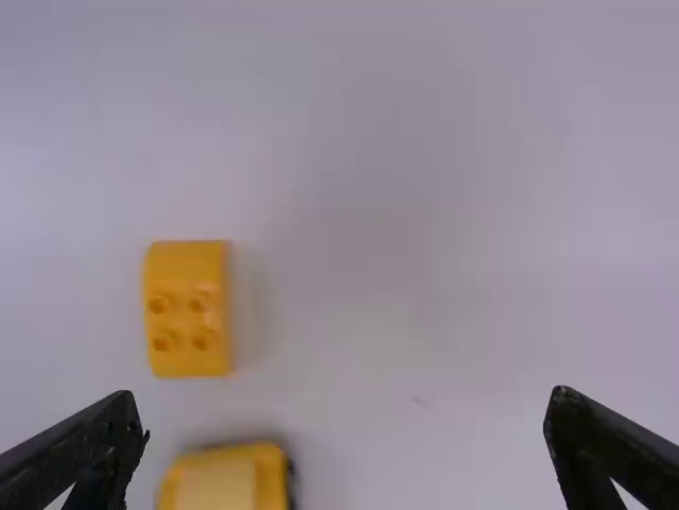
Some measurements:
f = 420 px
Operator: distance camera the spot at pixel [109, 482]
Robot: 8.4 centimetres
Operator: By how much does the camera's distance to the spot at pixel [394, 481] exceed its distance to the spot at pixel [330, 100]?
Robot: 3.0 centimetres
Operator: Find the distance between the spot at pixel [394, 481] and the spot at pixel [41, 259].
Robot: 20.0 centimetres
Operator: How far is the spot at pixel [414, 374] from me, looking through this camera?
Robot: 20.5 centimetres
